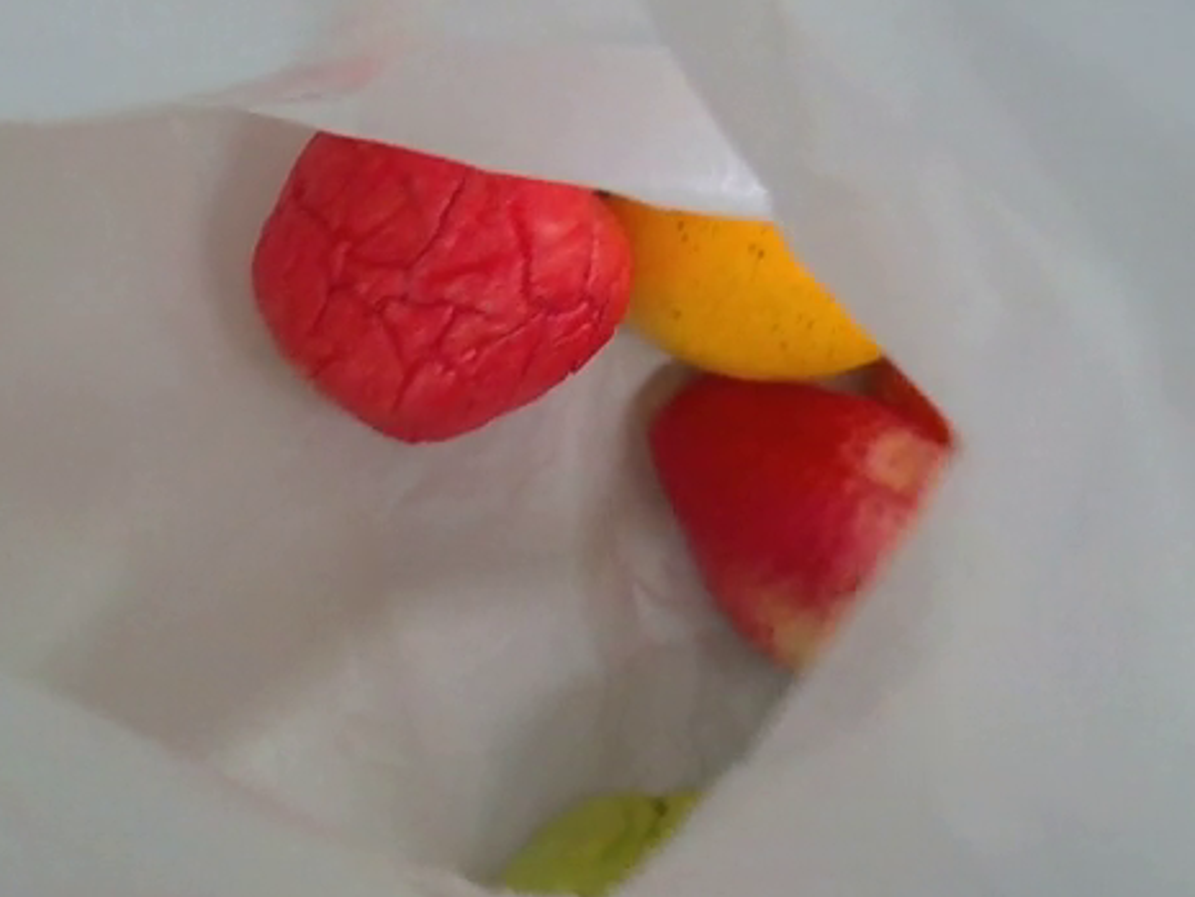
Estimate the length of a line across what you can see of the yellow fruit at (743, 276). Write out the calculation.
Physical size ~ 3.1 cm
Opposite edges: (727, 372), (753, 223)
Size in the image = sqrt((753 - 727)**2 + (372 - 223)**2) = 151 px
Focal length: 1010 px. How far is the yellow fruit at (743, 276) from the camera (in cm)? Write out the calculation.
Distance from the camera = focal length * physical size / size in the image = 1010 * 3.1 / 151 = 20.7 cm
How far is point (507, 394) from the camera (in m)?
0.175
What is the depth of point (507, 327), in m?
0.167
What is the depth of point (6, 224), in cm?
18.2
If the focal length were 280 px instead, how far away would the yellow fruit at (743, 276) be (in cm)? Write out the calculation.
Distance from the camera = focal length * physical size / size in the image = 280 * 3.1 / 151 = 5.7 cm
